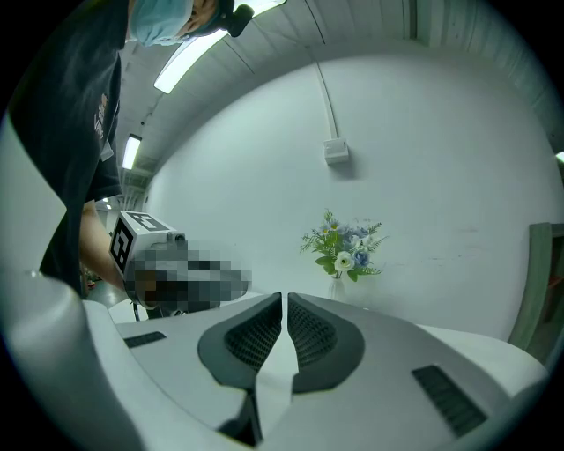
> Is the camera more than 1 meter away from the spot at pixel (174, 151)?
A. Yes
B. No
A
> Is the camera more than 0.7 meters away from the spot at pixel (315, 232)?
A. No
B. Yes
A
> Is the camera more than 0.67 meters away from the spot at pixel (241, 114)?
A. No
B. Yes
B
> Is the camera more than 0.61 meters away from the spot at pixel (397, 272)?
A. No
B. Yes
A
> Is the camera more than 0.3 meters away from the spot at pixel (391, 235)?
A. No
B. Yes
B
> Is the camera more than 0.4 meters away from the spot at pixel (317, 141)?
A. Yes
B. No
A
